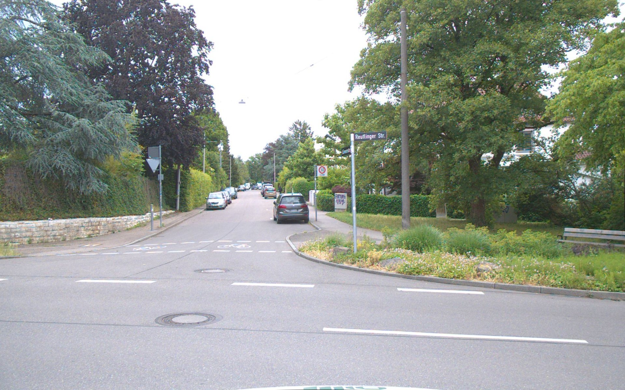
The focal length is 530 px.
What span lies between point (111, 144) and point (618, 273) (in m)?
22.5

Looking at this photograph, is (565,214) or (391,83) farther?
(565,214)

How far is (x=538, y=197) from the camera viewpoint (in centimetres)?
2931

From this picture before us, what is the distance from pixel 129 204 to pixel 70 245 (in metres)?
10.1

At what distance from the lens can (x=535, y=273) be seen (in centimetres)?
991

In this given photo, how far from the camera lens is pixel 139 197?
3336 centimetres

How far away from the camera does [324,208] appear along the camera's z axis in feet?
130

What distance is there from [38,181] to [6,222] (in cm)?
248

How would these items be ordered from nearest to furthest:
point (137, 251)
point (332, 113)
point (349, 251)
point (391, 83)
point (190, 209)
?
point (349, 251)
point (137, 251)
point (391, 83)
point (190, 209)
point (332, 113)

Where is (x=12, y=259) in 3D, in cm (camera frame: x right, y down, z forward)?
(-884, 188, 1521)

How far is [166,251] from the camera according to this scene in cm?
1648

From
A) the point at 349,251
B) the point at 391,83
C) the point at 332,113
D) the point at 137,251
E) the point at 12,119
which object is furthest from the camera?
the point at 332,113

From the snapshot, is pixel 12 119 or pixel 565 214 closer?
pixel 12 119

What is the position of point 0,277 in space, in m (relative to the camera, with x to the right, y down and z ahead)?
(-6.48, 1.67, 10.74)

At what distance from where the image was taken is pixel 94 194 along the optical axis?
2465 cm

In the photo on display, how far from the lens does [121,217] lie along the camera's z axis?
27176 millimetres

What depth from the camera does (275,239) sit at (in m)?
20.0

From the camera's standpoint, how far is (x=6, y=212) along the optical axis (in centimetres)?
2042

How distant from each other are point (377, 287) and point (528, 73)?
14.2m

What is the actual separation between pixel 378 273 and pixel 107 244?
41.7 ft

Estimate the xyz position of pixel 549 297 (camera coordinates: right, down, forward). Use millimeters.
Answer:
(3945, 1720, 8937)

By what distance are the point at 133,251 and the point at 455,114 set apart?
14.9 m

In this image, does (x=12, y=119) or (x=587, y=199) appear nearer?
(x=12, y=119)
